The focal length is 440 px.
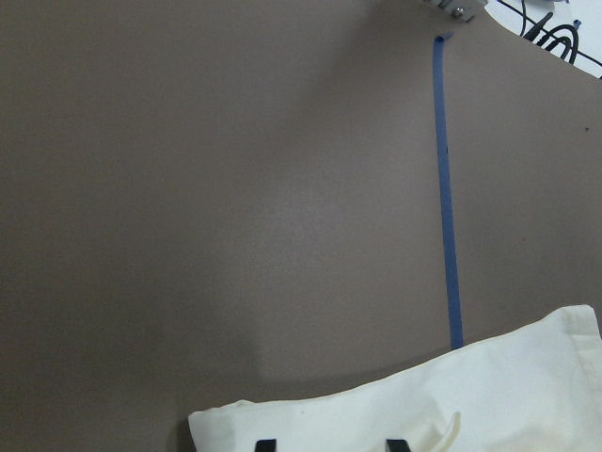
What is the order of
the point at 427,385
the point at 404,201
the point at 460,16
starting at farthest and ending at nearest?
1. the point at 460,16
2. the point at 404,201
3. the point at 427,385

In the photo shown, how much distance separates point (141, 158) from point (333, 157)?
0.112 m

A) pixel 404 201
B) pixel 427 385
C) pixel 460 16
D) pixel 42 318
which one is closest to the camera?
pixel 42 318

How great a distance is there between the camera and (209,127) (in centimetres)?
23.6

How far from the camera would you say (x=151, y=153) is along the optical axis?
0.711 feet

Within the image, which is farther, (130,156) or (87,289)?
(130,156)

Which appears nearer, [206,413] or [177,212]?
[206,413]

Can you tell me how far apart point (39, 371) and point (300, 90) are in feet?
0.662

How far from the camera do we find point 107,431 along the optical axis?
171mm

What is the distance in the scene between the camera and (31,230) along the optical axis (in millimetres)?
183

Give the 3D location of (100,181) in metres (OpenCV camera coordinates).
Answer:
(-0.093, -0.022, 0.201)

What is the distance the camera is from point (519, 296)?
0.303m

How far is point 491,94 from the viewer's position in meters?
0.364

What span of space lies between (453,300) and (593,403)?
0.414 feet

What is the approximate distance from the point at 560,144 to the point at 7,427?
0.434 m

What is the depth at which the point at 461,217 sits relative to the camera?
30.1 cm

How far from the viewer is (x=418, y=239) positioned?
27.7 cm

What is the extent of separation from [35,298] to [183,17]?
172mm

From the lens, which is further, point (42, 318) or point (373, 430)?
point (373, 430)

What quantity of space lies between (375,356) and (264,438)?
7.5 centimetres

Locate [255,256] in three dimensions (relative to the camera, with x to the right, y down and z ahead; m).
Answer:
(-0.024, 0.014, 0.224)

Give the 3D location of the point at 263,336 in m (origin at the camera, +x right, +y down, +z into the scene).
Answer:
(-0.018, 0.052, 0.212)

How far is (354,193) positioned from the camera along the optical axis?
265 mm
